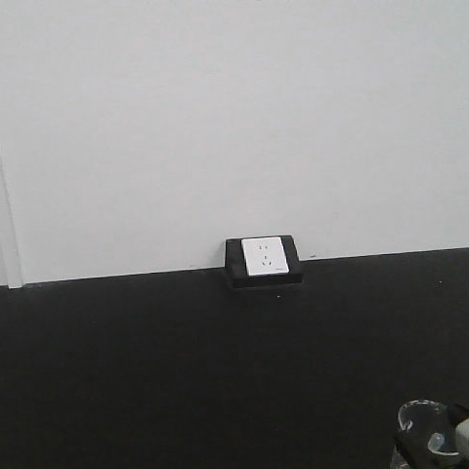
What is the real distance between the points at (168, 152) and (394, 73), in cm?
47.0
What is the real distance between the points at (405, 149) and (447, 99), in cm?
12.5
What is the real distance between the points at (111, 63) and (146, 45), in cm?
6.9
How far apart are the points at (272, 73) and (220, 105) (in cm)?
11.3
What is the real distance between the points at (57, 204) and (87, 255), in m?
0.12
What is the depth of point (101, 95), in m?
0.86
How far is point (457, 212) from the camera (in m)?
1.10
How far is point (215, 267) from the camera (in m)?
1.05
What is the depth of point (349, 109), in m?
0.96
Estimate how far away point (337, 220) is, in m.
1.05
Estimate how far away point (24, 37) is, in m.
0.81
